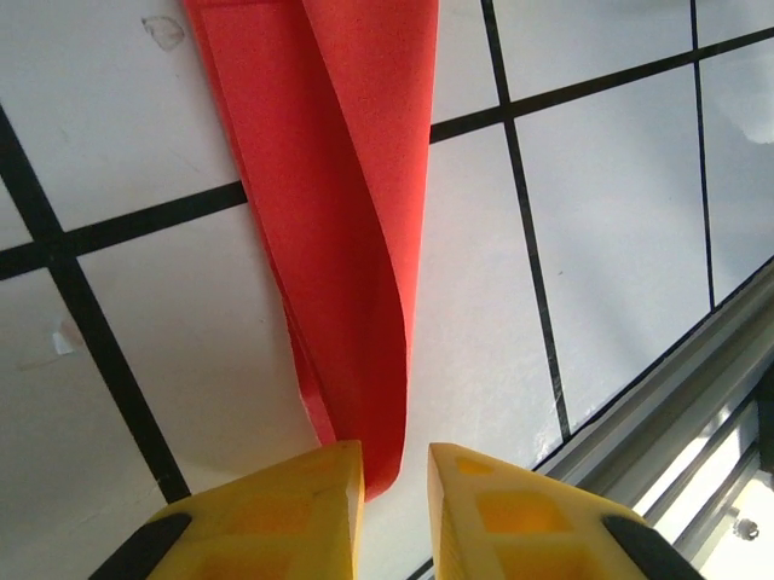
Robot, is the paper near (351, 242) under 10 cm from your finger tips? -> Yes.
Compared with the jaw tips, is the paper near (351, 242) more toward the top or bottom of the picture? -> Top.
